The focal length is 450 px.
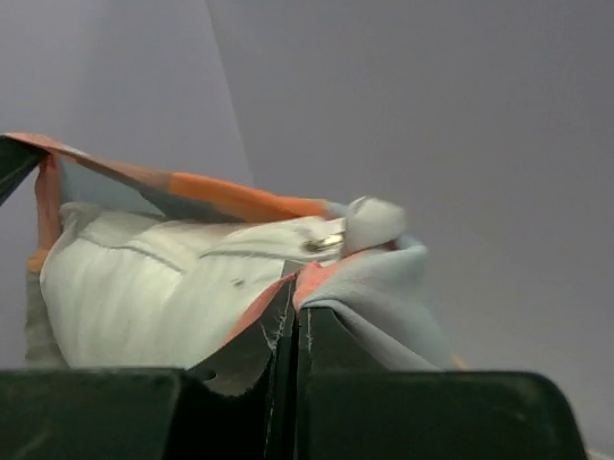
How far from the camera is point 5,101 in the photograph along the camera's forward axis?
651 mm

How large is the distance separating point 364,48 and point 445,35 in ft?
0.450

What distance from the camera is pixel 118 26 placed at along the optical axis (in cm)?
74.8

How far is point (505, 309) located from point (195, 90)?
0.699 m

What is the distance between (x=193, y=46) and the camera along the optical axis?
0.852 meters

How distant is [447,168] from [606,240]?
243mm

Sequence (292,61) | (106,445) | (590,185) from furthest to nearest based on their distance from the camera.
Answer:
(292,61), (590,185), (106,445)

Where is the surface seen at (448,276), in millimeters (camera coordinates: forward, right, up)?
(801, 253, -84)

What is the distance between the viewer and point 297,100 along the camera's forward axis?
2.757 feet

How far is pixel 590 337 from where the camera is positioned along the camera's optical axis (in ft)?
2.248

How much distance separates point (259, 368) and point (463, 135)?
650mm

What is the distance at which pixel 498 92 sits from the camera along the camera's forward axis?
59.7 centimetres

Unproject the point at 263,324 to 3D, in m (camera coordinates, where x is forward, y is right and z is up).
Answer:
(0.101, -0.010, -0.021)

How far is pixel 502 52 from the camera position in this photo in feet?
1.869

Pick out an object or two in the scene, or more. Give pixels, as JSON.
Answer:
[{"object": "pillowcase", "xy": [373, 278]}]

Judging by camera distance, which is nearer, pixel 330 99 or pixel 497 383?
pixel 497 383

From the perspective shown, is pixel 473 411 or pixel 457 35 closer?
pixel 473 411

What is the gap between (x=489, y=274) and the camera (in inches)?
29.40
